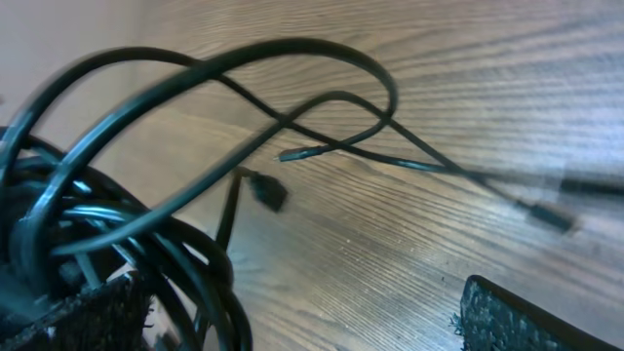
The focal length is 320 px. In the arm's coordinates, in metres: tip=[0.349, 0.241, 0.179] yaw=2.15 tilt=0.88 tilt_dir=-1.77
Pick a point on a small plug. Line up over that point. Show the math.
Small plug: pixel (269, 190)
Going straight down, the gripper lands at: (473, 249)
Offset right in the image ≈ -0.228 m
Offset up in the image ≈ 0.056 m
Image right, in the arm's axes = (cos(yaw), sin(yaw)) = (cos(2.15), sin(2.15)) = (-0.547, 0.837)
Image up, in the arm's axes = (-sin(yaw), cos(yaw)) = (-0.837, -0.547)
Move = offset right × image right + offset up × image up = -0.228 × (-0.547, 0.837) + 0.056 × (-0.837, -0.547) = (0.078, -0.221) m
New position = tip + move = (0.349, 0.241) + (0.078, -0.221) = (0.427, 0.020) m
Length of the move = √(0.078² + (-0.221)²) = 0.234 m
Already lined up (within 0.02 m)? 0.234 ≥ 0.02, so no
